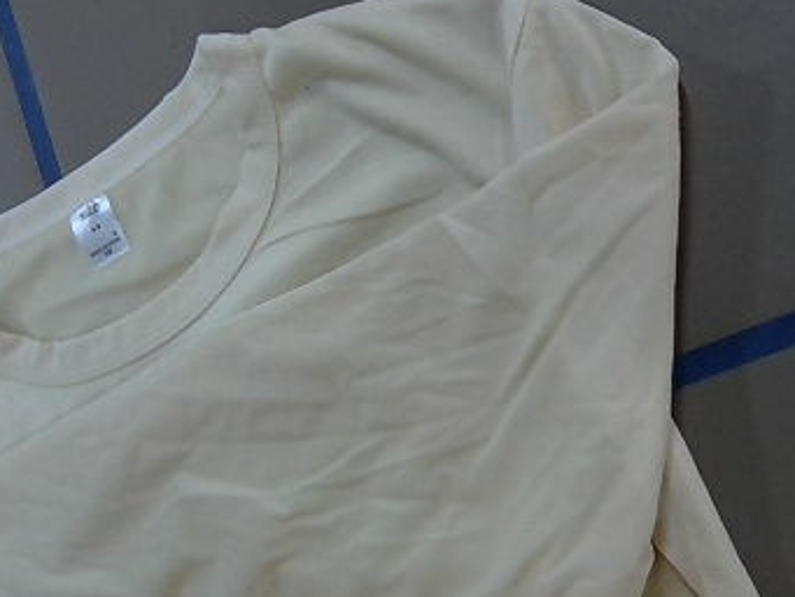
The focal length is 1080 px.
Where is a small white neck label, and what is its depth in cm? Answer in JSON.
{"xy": [96, 229], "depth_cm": 42.8}
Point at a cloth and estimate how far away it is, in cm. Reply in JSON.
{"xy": [308, 493], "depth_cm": 38.7}
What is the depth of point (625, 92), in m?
0.354
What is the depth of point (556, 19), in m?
0.362
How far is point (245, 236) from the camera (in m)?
0.401
